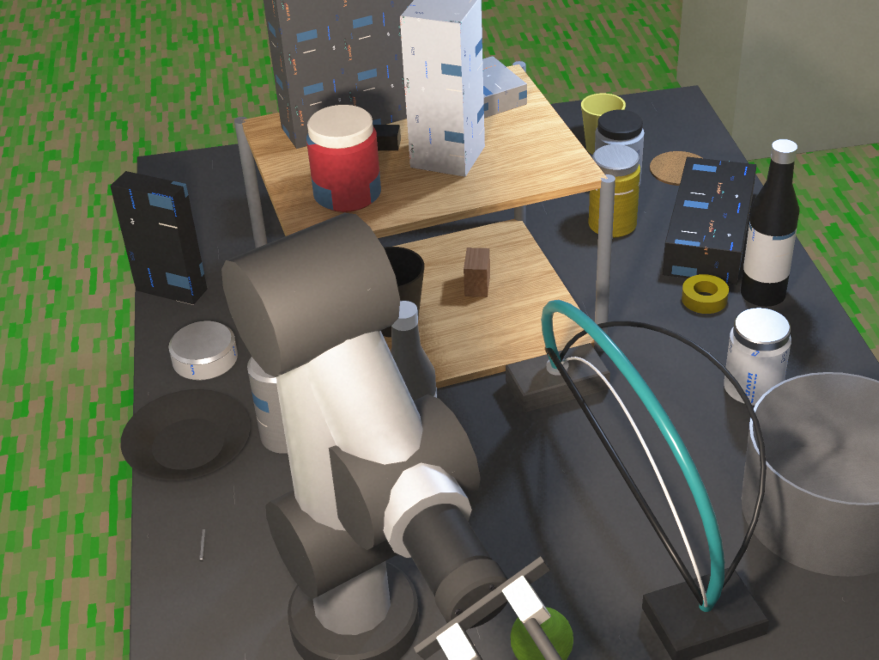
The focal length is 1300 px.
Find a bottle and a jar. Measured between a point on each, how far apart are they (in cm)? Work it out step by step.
Bottle: at (772, 231), depth ≈ 166.0 cm
Jar: at (757, 352), depth ≈ 153.7 cm
Offset across the image ≈ 15.9 cm
Depth offset = 166.0 − 153.7 = 12.3 cm
Total distance = √(offset across the image² + depth offset²) = √(15.9² + 12.3²) = 20.1 cm
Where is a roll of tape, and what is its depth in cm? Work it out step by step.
Position in the image: (705, 301)
Edge pixels: (681, 293), (728, 293)
Size in pixels = 728 − 681 = 47 px
Real size ≈ 6.1 cm
Distance from the camera = focal length × real size / size in pixels = 1300 × 6.1 / 47 = 168.7 cm
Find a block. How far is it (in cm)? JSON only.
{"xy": [388, 137], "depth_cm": 157.6}
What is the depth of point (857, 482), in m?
1.485
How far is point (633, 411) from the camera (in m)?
1.596
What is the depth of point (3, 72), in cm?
419.3
